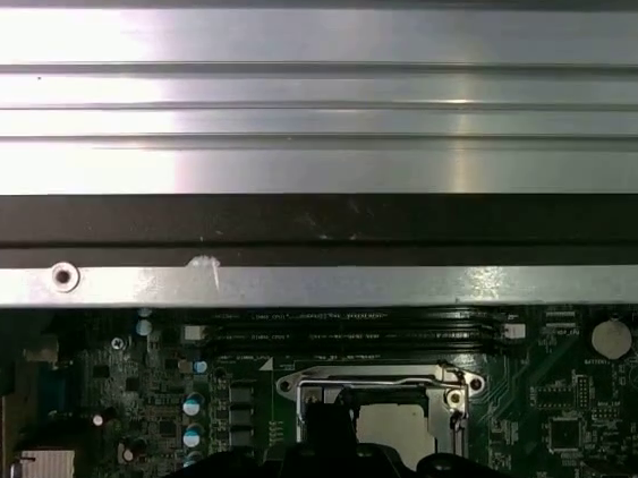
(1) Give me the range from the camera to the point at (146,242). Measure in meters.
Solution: 0.072 m
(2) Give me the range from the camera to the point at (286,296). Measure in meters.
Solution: 0.074 m
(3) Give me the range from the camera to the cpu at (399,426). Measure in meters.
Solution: 0.215 m
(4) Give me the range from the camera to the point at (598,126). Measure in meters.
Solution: 0.258 m
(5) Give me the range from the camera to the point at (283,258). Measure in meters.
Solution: 0.074 m
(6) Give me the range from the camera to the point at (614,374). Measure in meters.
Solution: 0.231 m
